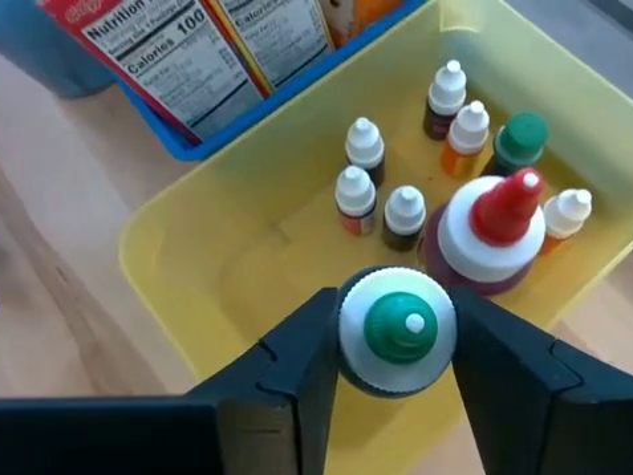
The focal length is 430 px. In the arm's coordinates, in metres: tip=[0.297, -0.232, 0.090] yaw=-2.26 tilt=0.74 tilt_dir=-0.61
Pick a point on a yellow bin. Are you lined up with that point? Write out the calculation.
Yellow bin: at (235, 243)
Spot straight below the gripper: (401, 311)
Offset right in the image ≈ -0.078 m
Offset up in the image ≈ 0.052 m
Image right, in the arm's axes = (cos(yaw), sin(yaw)) = (cos(-2.26), sin(-2.26)) = (-0.636, -0.772)
Image up, in the arm's axes = (-sin(yaw), cos(yaw)) = (0.772, -0.636)
Move = offset right × image right + offset up × image up = -0.078 × (-0.636, -0.772) + 0.052 × (0.772, -0.636) = (0.090, 0.027) m
Goal = tip + move = (0.297, -0.232) + (0.090, 0.027) = (0.387, -0.205) m
Distance to move = √(0.090² + 0.027²) = 0.094 m
Lined up (within 0.02 m)? 0.094 ≥ 0.02, so no
